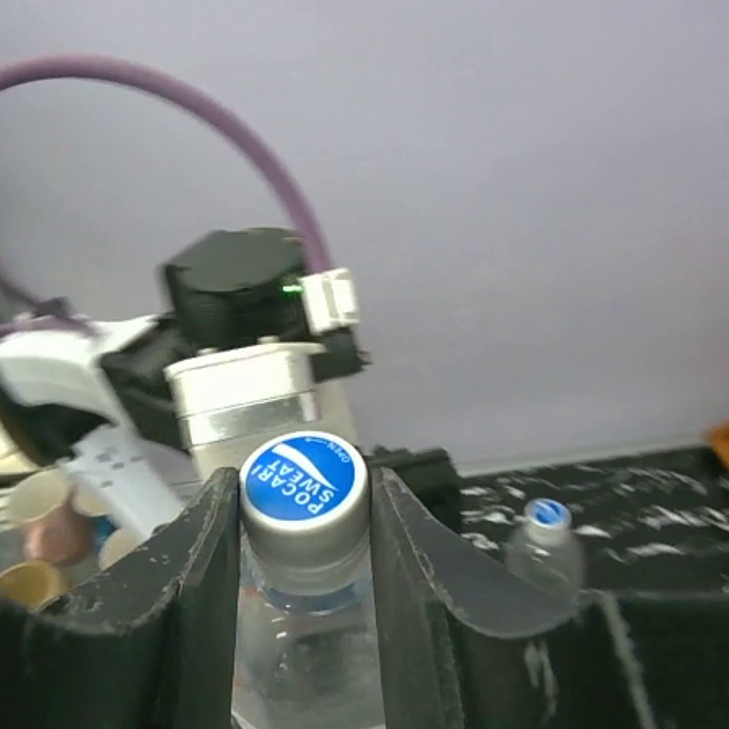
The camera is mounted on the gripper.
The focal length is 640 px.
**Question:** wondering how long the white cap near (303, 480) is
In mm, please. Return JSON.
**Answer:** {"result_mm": 33}

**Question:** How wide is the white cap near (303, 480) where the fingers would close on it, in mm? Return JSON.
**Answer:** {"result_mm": 22}

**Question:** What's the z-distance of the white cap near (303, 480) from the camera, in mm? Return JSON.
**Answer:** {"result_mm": 127}

